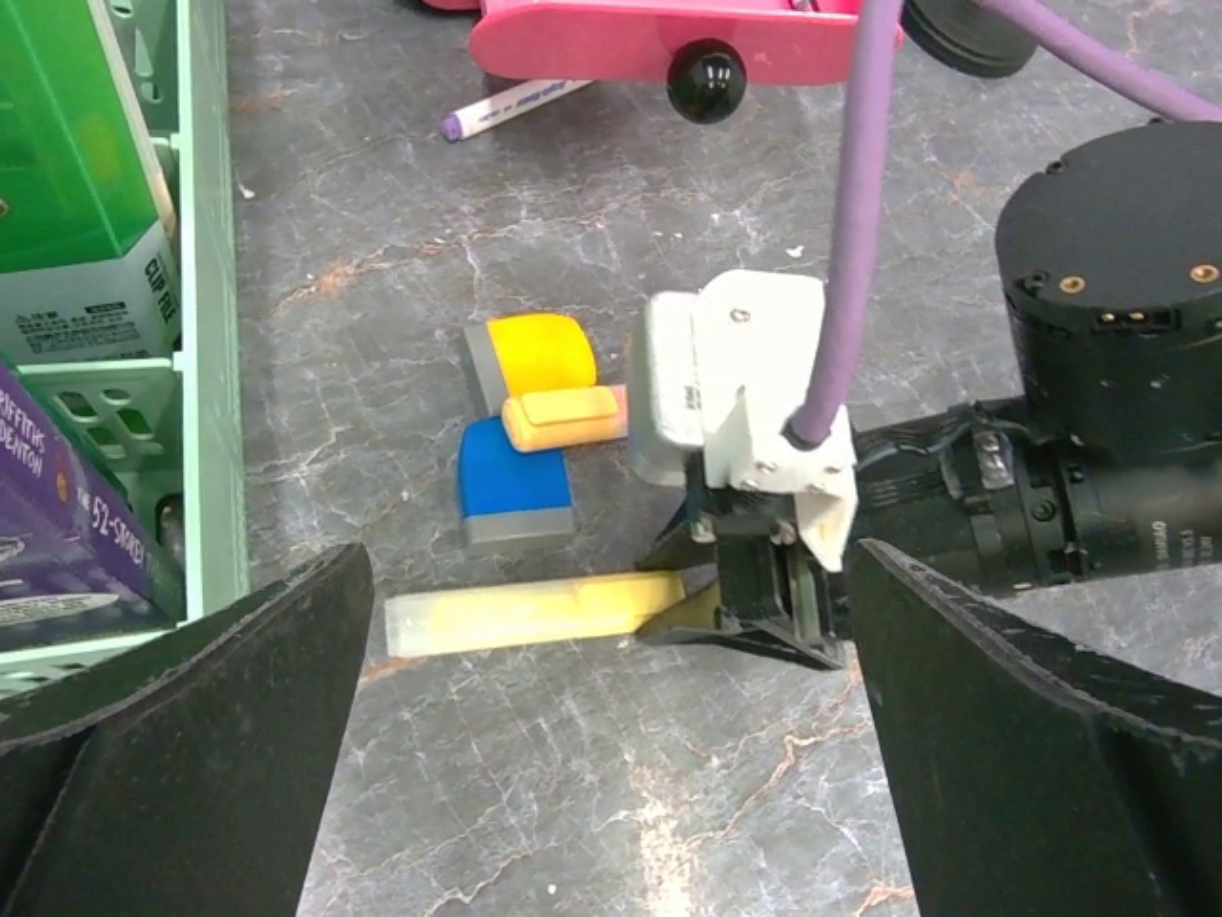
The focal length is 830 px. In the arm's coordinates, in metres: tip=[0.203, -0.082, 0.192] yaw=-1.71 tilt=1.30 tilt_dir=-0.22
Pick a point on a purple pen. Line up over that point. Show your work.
Purple pen: at (514, 109)
Where the gripper would land: (491, 697)
Offset right in the picture ≈ -0.004 m
Offset up in the picture ≈ 0.283 m
Picture right, in the arm's axes = (cos(yaw), sin(yaw)) = (cos(-1.71), sin(-1.71)) = (-0.139, -0.990)
Picture up, in the arm's axes = (-sin(yaw), cos(yaw)) = (0.990, -0.139)
Move = offset right × picture right + offset up × picture up = -0.004 × (-0.139, -0.990) + 0.283 × (0.990, -0.139) = (0.281, -0.035) m
New position = tip + move = (0.203, -0.082) + (0.281, -0.035) = (0.484, -0.117) m
Distance to move = √(0.281² + (-0.035)²) = 0.283 m
Lined up to begin with (within 0.02 m)? 0.283 ≥ 0.02, so no
